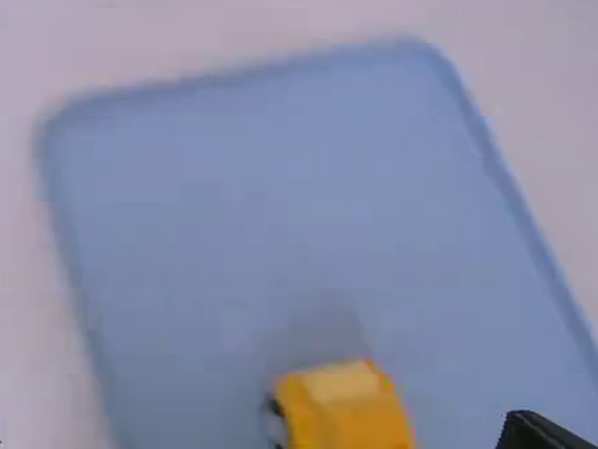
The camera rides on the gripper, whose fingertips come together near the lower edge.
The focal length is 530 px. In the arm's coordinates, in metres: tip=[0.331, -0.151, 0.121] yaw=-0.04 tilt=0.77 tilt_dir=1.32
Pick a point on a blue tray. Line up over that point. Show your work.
Blue tray: pixel (219, 218)
Going straight down, the gripper lands at: (183, 424)
Error right in the image: about 0.016 m
Error up in the image: about 0.105 m
Image right, in the arm's axes = (cos(yaw), sin(yaw)) = (cos(-0.04), sin(-0.04)) = (0.999, -0.040)
Image up, in the arm's axes = (-sin(yaw), cos(yaw)) = (0.040, 0.999)
Move = error right * image right + error up * image up = 0.016 * (0.999, -0.040) + 0.105 * (0.040, 0.999) = (0.020, 0.104) m
New position = tip + move = (0.331, -0.151) + (0.020, 0.104) = (0.351, -0.047) m
Length of the move = sqrt(0.020^2 + 0.104^2) = 0.106 m
Already lined up (within 0.02 m)? 0.106 >= 0.02, so no
